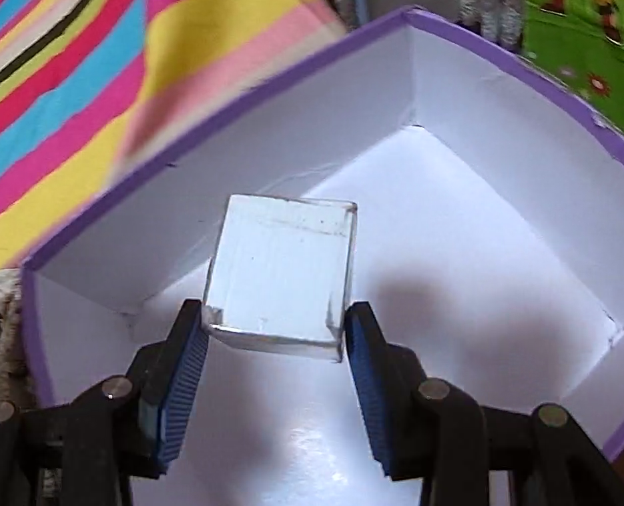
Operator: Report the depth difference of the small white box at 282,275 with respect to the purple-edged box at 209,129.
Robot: About -11 cm
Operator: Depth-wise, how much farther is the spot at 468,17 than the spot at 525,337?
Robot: About 65 cm
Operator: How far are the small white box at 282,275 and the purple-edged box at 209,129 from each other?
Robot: About 14 cm
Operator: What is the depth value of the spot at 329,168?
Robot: About 31 cm
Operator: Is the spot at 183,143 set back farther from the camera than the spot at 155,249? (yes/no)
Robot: No
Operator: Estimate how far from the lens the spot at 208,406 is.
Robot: About 26 cm
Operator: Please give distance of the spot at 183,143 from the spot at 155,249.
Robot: About 8 cm
